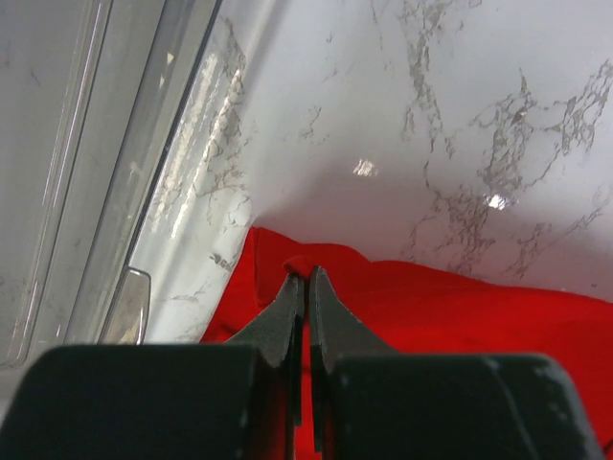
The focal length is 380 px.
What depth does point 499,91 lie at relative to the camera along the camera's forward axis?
20.0 centimetres

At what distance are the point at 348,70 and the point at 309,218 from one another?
0.277 ft

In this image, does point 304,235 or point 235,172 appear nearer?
point 235,172

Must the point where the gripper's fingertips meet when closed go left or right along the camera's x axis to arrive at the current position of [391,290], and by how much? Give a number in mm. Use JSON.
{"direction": "right", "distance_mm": 53}

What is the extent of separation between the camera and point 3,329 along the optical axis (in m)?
0.247

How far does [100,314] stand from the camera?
248 millimetres

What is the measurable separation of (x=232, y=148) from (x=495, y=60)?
14.5 centimetres

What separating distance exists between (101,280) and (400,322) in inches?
7.71

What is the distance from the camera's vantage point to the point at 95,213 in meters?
0.215

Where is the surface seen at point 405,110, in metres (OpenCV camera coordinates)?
(0.050, -0.065, 0.201)

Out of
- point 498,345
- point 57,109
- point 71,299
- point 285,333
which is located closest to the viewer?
point 285,333

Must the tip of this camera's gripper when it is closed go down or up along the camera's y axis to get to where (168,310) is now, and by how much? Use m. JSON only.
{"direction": "down", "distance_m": 0.034}

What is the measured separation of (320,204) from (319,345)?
0.496 feet

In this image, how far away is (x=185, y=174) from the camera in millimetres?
209

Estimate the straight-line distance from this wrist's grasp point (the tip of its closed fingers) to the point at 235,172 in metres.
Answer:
0.090

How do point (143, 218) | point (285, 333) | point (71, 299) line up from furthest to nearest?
1. point (71, 299)
2. point (143, 218)
3. point (285, 333)

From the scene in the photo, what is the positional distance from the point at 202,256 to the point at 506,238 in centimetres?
19.4

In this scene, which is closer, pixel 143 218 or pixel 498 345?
pixel 143 218

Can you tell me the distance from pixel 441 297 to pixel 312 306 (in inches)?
6.51

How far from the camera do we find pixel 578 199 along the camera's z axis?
0.232 m

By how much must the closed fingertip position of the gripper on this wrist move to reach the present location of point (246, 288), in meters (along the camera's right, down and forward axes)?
(-0.041, 0.019, 0.095)

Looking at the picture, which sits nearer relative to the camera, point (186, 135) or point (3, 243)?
point (186, 135)

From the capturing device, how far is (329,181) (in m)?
0.216

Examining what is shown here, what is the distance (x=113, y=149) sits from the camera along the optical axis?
0.657 feet

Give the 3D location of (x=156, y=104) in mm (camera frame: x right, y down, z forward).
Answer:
(-80, -65, 191)

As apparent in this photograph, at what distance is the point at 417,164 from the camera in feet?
0.706

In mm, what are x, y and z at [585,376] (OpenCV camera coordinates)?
(210, 111, 285)
